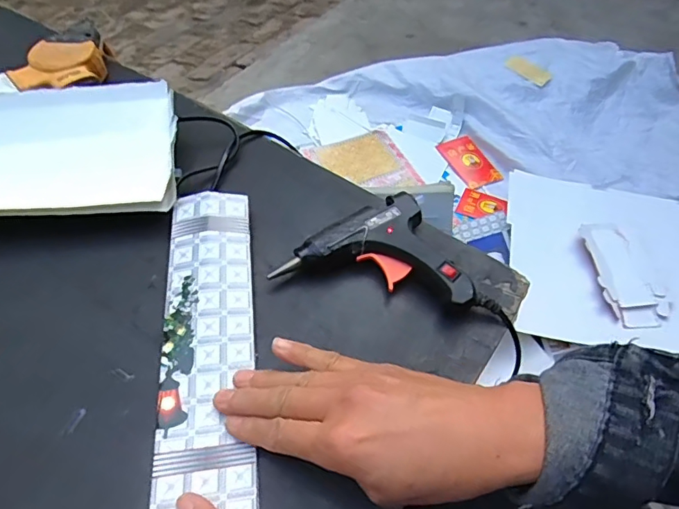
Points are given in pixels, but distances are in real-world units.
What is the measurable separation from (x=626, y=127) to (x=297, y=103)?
82.5 centimetres

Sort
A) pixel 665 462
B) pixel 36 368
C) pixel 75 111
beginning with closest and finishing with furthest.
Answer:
1. pixel 665 462
2. pixel 36 368
3. pixel 75 111

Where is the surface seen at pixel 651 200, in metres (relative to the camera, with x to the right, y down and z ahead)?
(0.621, -0.107, 0.957)

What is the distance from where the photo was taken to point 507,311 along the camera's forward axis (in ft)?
1.192

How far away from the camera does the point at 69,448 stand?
0.313 m

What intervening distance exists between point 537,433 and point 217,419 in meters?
0.188

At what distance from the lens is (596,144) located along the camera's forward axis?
118.6 centimetres

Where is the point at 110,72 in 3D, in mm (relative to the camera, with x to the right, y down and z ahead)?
(-229, -183, 525)

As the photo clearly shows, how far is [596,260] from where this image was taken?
82.7 centimetres

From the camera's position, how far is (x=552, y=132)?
1165 millimetres

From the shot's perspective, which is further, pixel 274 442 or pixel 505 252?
pixel 505 252

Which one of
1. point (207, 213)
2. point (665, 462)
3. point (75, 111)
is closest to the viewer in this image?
point (665, 462)

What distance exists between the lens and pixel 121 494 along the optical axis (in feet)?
0.970

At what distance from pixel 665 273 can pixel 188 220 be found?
31.73 inches

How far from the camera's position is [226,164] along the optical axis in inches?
17.22

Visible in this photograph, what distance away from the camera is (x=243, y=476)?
0.297 metres

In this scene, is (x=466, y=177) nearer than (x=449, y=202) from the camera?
No

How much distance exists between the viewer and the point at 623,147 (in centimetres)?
116.9

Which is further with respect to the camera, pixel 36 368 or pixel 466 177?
pixel 466 177

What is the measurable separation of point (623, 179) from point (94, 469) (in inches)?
46.46

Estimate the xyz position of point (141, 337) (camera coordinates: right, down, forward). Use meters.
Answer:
(-0.132, 0.056, 0.348)

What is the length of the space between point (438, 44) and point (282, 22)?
1.564ft

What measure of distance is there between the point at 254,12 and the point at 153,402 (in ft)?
5.054
